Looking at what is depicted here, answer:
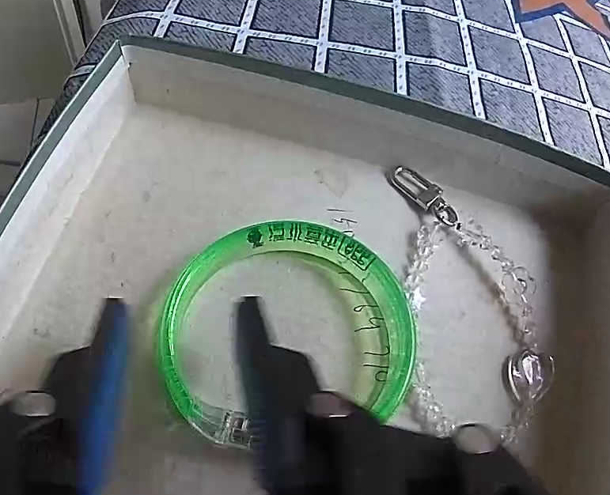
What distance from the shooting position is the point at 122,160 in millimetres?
175

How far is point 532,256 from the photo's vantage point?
0.594 ft

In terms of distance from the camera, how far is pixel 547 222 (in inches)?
7.42

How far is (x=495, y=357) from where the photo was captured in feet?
0.529

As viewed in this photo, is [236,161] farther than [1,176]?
No

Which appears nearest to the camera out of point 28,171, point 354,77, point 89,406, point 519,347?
point 89,406

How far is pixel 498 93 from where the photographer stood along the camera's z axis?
0.225m

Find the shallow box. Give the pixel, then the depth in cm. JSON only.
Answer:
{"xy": [368, 98], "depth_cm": 16.9}

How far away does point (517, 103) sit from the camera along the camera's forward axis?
224 mm

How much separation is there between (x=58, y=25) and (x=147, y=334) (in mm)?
787

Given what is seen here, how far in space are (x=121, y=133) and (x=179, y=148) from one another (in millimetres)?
25

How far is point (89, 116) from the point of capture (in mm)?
156

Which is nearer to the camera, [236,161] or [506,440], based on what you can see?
[506,440]

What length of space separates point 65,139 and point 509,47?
0.235 meters

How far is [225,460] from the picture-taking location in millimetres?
134

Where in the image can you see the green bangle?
(289, 327)

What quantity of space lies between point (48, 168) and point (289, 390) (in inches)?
4.21

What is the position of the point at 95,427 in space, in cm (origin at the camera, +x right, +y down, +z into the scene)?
(-3.5, 3.3, 7.7)

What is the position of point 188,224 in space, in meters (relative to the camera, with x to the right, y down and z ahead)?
(-0.041, -0.008, 0.168)
